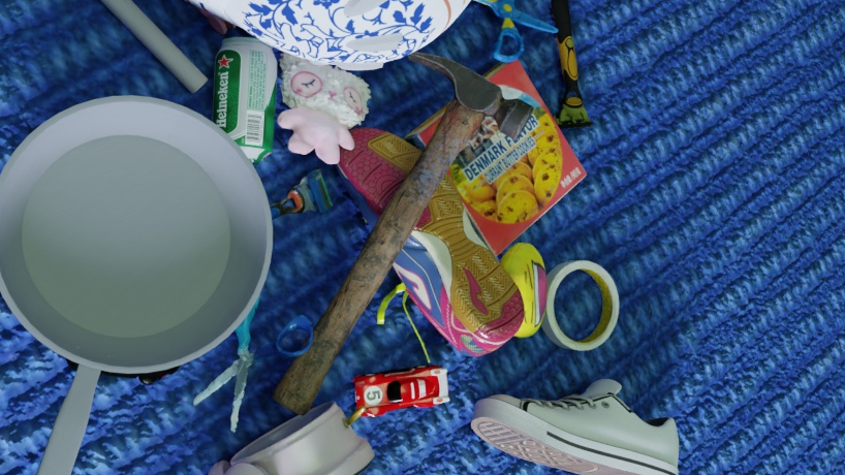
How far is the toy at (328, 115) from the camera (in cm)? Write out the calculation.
Opposite edges: (280, 86), (368, 110)
Physical span parallel to the image plane ≈ 8.1 cm
Apparent span = √((368 - 280)² + (110 - 86)²) = 91 px
Focal length ≈ 950 px
Depth = focal length × physical span / apparent span = 950 × 8.1 / 91 = 84.6 cm
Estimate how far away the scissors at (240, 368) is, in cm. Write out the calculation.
Opposite edges: (311, 322), (230, 430)
Physical span parallel to the image plane ≈ 11.3 cm
Apparent span = √((311 - 230)² + (430 - 322)²) = 135 px
Depth = focal length × physical span / apparent span = 950 × 11.3 / 135 = 79.5 cm
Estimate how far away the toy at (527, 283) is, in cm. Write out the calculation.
Opposite edges: (517, 242), (535, 332)
Physical span parallel to the image plane ≈ 9.0 cm
Apparent span = √((535 - 517)² + (332 - 242)²) = 92 px
Depth = focal length × physical span / apparent span = 950 × 9.0 / 92 = 92.9 cm
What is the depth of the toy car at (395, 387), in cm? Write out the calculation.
Opposite edges: (355, 398), (448, 384)
Physical span parallel to the image plane ≈ 8.8 cm
Apparent span = √((448 - 355)² + (398 - 384)²) = 94 px
Depth = focal length × physical span / apparent span = 950 × 8.8 / 94 = 88.9 cm
